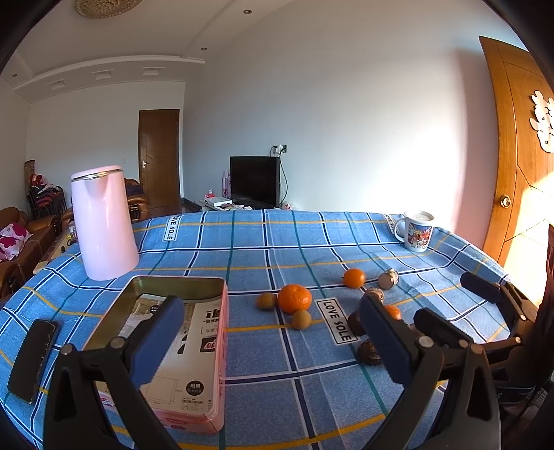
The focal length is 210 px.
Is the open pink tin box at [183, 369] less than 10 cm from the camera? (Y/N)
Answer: N
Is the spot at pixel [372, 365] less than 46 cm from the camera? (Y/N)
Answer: Y
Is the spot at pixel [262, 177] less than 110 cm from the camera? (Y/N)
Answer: N
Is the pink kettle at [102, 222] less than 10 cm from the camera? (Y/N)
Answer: N
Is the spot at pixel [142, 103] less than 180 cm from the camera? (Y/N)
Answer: N
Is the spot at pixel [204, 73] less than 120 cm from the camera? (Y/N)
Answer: N
